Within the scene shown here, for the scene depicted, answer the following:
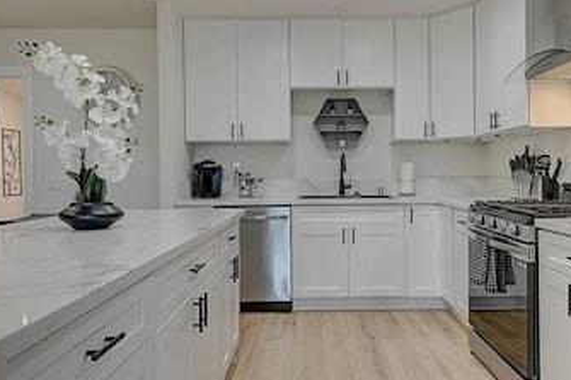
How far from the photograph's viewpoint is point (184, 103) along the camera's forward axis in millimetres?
4488

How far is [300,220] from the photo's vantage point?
424cm

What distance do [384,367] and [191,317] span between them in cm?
157

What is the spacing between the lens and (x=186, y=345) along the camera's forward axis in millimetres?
1817

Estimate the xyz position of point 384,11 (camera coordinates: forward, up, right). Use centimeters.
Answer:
(425, 153, 85)

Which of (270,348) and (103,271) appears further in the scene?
(270,348)

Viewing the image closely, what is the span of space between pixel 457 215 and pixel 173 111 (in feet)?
7.96

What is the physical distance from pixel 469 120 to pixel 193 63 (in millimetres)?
2412

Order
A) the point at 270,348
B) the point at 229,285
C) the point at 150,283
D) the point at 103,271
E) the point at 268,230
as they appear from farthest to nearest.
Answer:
the point at 268,230, the point at 270,348, the point at 229,285, the point at 150,283, the point at 103,271

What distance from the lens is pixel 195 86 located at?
177 inches

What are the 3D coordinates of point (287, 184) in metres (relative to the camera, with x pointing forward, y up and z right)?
(4.91, 0.05, 0.03)

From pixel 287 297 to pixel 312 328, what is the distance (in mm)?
488

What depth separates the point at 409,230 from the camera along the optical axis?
4221 millimetres

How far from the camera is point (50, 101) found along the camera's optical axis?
512 centimetres

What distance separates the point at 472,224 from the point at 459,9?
204 centimetres

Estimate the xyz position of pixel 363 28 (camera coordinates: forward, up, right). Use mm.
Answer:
(4432, 1442, 703)

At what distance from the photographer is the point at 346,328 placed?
381 centimetres

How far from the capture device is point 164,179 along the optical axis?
167 inches

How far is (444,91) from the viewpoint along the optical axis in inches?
170

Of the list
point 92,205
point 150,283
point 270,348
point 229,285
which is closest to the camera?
point 150,283

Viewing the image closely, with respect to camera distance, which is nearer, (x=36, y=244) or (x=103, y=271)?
(x=103, y=271)

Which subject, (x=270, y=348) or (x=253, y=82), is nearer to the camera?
(x=270, y=348)

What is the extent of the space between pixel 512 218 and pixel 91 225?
2002mm
